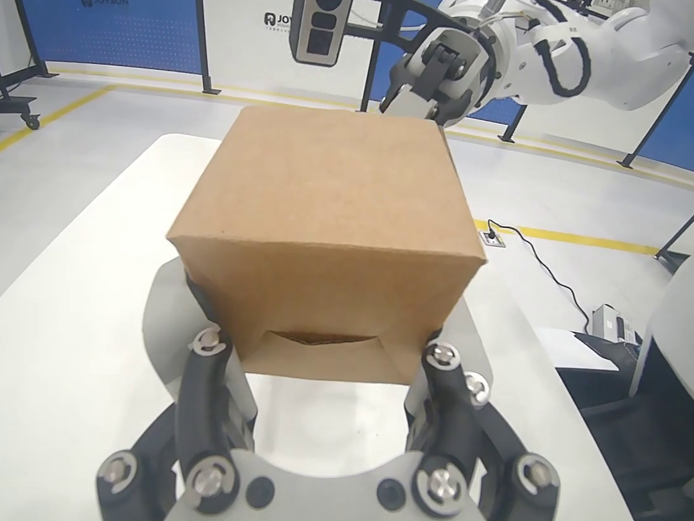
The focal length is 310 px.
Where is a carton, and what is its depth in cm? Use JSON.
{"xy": [326, 236], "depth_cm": 7.7}
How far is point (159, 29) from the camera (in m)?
2.402
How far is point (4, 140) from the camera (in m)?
1.688
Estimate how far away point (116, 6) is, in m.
2.266
